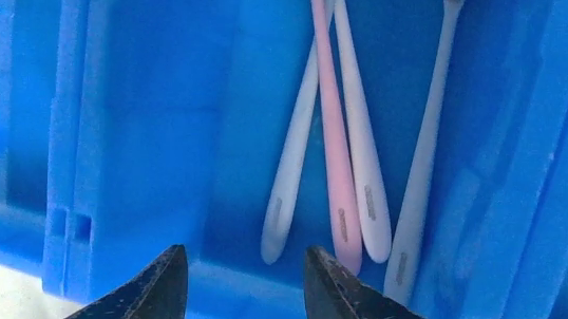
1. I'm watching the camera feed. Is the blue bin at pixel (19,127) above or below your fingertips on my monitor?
The blue bin at pixel (19,127) appears above the fingertips in the camera image.
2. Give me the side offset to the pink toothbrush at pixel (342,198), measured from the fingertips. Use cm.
Probably 5.1cm right.
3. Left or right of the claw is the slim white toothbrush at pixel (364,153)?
That's right.
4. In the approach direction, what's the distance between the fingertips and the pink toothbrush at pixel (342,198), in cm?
Roughly 7.0cm.
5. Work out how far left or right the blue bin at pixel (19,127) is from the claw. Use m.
Probably 0.151m left.
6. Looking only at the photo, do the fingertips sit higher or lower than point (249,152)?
The fingertips are lower in the photo.
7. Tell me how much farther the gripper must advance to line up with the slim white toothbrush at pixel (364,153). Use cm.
8.2cm or so.
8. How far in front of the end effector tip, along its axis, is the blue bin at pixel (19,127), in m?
Something like 0.150m.
